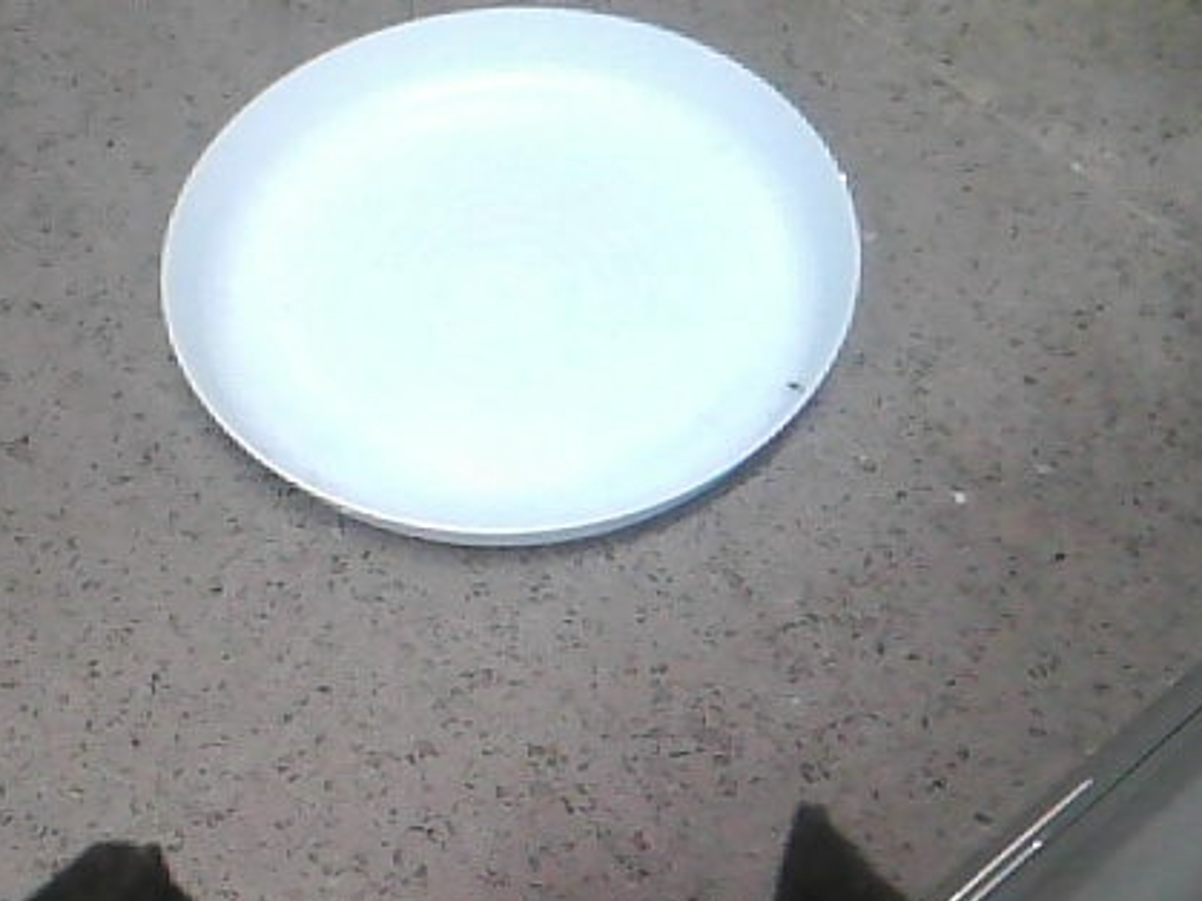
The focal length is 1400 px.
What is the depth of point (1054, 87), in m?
0.415
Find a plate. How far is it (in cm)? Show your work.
Position in the image: (509, 271)
Opposite edges: (162, 276), (856, 276)
Span in pixels = 856 - 162 = 694 px
True span ≈ 18.2 cm
Depth = focal length · true span / span in pixels = 1400 · 18.2 / 694 = 36.7 cm
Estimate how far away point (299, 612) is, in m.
0.343
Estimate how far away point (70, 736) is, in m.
0.330
